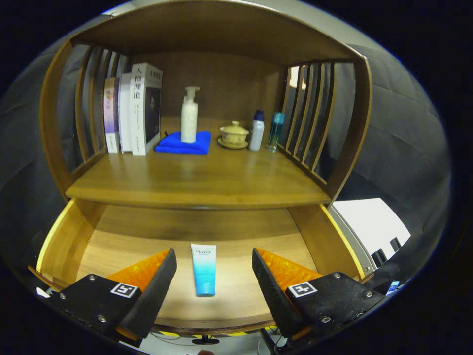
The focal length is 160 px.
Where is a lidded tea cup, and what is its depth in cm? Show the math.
Location: (233, 134)
Edge pixels: (220, 134), (246, 136)
Apparent span = √((246 − 220)² + (136 − 134)²) = 26 px
True span ≈ 7.2 cm
Distance = focal length × true span / apparent span = 160 × 7.2 / 26 = 44.3 cm
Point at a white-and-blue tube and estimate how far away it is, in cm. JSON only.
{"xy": [204, 268], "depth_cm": 23.4}
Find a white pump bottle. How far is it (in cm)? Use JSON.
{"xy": [189, 116], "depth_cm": 38.7}
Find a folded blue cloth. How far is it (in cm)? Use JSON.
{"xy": [182, 147], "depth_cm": 39.6}
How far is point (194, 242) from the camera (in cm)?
29.7
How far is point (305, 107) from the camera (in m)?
0.338
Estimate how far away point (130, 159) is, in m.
0.344
